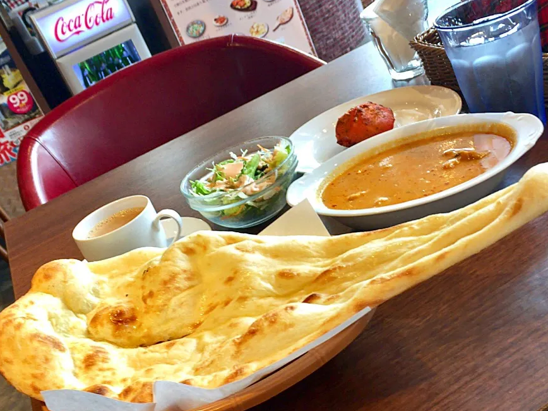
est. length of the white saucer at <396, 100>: 16.9 centimetres
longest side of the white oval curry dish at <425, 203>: 20.3 centimetres
